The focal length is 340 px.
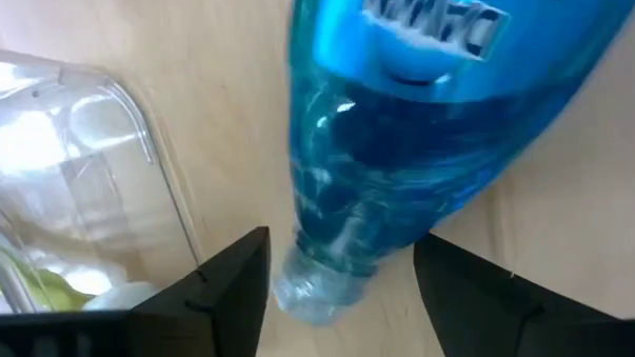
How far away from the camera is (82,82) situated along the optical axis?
0.128 m

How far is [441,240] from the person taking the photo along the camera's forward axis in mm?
95

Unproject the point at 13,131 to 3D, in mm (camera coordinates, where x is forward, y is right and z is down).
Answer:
(129, -117, -18)

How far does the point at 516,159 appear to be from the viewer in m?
0.111

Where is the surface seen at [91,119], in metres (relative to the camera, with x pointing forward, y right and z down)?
(0.129, -0.087, -0.023)

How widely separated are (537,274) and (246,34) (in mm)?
131

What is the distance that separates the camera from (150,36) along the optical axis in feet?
0.392

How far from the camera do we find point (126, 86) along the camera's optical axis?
126mm

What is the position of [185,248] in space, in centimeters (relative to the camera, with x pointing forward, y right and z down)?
(14.0, -5.4, 2.9)

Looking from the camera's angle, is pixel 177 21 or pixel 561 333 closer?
pixel 561 333

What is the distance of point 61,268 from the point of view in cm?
14.7

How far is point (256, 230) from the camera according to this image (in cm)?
10.4

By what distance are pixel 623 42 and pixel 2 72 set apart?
0.212 metres

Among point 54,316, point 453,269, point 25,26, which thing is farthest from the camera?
point 25,26

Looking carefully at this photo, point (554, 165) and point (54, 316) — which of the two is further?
point (554, 165)

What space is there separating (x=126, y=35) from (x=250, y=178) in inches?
2.63

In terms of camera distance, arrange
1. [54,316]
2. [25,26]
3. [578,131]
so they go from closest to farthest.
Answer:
[54,316] → [578,131] → [25,26]

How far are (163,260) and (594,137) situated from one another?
0.161 metres

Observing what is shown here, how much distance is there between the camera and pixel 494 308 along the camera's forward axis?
0.218 ft

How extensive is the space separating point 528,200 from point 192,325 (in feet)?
0.361

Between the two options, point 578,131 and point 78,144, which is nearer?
point 578,131

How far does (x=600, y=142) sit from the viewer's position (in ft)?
0.346

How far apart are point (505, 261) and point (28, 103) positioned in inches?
7.53
